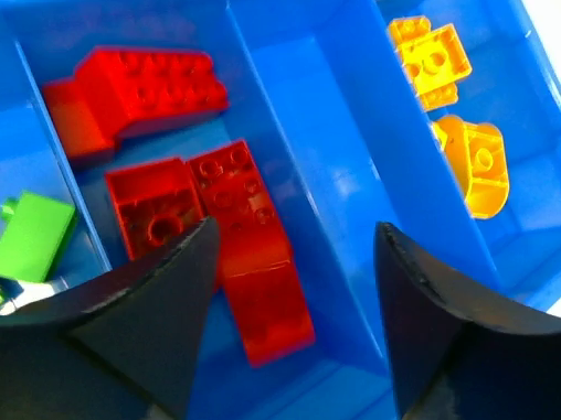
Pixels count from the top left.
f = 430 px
whats the distance to the green lego at [32, 243] from the gripper fingers
(a) 473 millimetres
(b) 99 millimetres
(c) 217 millimetres
Answer: (b) 99 millimetres
